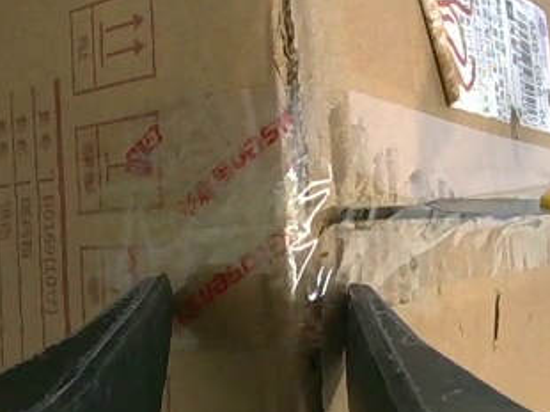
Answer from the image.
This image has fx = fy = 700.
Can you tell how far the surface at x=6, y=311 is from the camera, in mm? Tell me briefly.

The depth of the surface at x=6, y=311 is 192 mm.

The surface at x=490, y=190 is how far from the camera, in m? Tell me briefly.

In camera coordinates, the surface at x=490, y=190 has a depth of 0.21 m.

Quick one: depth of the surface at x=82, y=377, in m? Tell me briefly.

The surface at x=82, y=377 is at a depth of 0.09 m.

